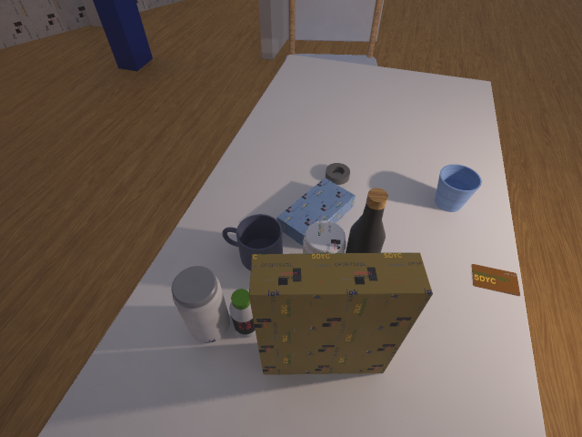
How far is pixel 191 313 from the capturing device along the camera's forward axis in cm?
52.0

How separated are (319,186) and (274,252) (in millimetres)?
224

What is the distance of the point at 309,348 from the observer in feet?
1.61

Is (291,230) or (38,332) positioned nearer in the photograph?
(291,230)

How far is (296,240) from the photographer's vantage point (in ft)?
2.47

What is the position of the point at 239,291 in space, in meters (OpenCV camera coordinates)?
(-0.082, 0.116, 0.558)

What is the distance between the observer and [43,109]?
2.23 metres

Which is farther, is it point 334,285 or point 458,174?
point 458,174

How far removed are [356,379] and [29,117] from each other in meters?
2.51

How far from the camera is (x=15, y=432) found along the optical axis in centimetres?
107.0

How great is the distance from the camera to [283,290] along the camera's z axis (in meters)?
0.38

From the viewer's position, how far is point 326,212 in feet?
2.50

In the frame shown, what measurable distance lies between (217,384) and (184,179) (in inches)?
54.88

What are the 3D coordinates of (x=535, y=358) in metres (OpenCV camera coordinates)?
(0.849, 0.485, 1.219)

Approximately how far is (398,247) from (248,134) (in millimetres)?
532

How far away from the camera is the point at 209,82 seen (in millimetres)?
2459

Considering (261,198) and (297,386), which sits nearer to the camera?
(297,386)

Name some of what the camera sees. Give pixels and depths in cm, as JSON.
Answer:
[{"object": "mug", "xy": [256, 237], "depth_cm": 75.2}, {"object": "card", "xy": [496, 279], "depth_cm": 69.5}, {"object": "box", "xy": [316, 208], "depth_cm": 76.8}]
